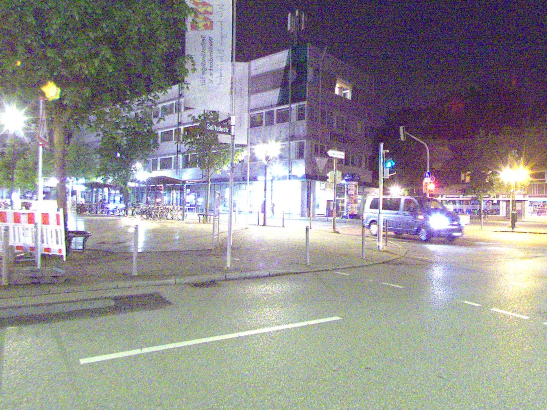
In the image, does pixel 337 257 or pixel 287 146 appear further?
pixel 287 146

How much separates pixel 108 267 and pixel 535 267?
9625 millimetres

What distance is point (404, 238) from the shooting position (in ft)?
55.8

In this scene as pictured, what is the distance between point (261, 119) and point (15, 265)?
35.7 meters

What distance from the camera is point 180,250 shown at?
10490 millimetres

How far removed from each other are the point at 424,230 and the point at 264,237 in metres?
7.42

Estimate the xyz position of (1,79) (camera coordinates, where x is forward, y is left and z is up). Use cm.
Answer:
(803, 556, 246)

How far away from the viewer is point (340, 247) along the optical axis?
12.6 metres

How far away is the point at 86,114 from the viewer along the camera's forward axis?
34.8 ft

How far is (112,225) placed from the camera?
58.6 ft

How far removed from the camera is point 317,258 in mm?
10303

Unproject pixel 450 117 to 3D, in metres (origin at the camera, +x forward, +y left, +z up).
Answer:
(66.81, -29.23, 14.02)

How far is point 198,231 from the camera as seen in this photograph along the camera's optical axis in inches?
626

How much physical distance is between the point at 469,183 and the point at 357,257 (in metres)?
42.9

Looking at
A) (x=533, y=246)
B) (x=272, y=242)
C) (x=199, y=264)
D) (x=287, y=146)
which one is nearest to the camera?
(x=199, y=264)

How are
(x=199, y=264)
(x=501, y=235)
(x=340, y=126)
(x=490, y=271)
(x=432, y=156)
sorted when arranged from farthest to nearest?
(x=432, y=156) → (x=340, y=126) → (x=501, y=235) → (x=490, y=271) → (x=199, y=264)

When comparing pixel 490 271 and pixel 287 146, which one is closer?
pixel 490 271

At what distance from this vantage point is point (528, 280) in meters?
7.91

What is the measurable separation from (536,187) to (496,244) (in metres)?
39.1

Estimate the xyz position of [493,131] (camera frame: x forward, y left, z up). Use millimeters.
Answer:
(51718, -28133, 9052)

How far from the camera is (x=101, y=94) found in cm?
913

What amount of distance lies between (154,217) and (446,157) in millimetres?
43315
